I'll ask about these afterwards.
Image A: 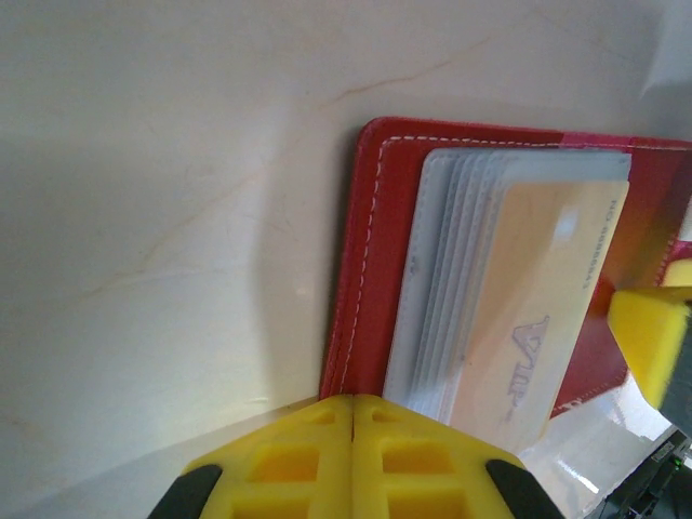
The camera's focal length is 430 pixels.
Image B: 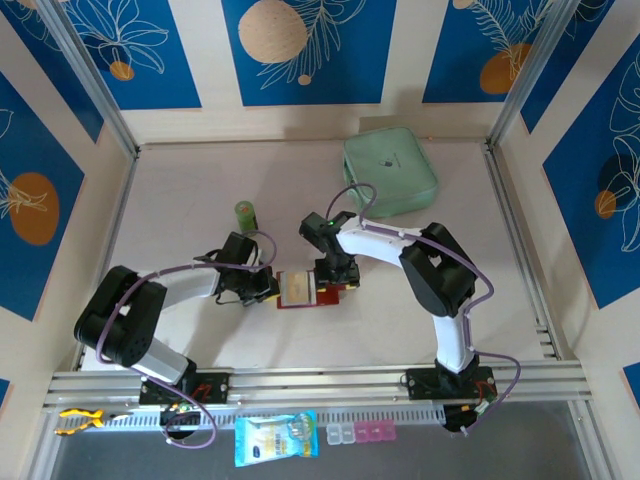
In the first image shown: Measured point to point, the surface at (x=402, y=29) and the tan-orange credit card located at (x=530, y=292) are 6.6 cm apart.
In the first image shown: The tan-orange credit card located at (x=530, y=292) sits 10.2 cm from the camera.
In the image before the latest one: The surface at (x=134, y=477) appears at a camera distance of 7.1 cm.
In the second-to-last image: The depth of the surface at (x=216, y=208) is 6.2 cm.
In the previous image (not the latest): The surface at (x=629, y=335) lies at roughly 14.0 cm from the camera.
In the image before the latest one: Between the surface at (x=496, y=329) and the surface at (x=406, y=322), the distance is 2.8 cm.
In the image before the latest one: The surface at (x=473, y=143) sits 8.0 cm from the camera.
